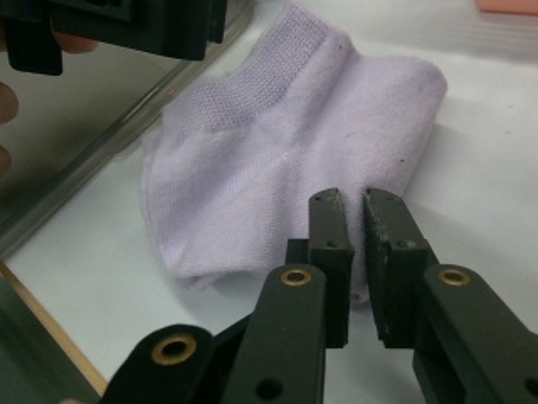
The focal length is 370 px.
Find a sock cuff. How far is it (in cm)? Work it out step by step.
Location: (229, 98)
Endpoints: (203, 123), (319, 20)
Size in the image = sqrt((319 - 203)^2 + (123 - 20)^2) = 155 px
Physical size: about 4.9 cm
Distance from the camera = focal length * physical size / size in the image = 370 * 4.9 / 155 = 11.7 cm
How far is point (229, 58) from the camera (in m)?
0.21
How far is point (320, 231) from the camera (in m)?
0.08
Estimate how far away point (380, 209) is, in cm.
8.5
